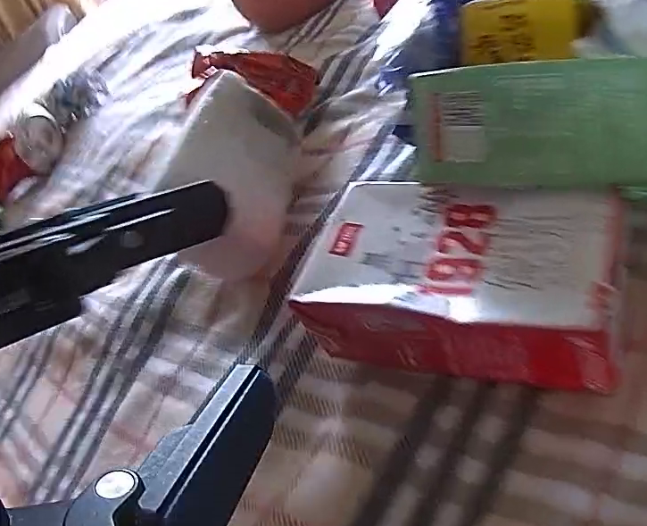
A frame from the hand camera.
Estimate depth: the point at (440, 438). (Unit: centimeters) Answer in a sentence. The point at (440, 438) has a depth from the camera of 13.9 cm.
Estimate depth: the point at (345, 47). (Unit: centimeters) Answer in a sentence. The point at (345, 47) has a depth from the camera of 32.1 cm.
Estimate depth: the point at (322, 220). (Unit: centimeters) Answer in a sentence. The point at (322, 220) has a depth from the camera of 21.7 cm.
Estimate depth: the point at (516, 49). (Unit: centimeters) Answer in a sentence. The point at (516, 49) has a depth from the camera of 17.2 cm.
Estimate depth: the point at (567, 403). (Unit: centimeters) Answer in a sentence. The point at (567, 403) has a depth from the camera of 12.6 cm.
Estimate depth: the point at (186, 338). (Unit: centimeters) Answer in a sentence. The point at (186, 338) has a depth from the camera of 21.6 cm.
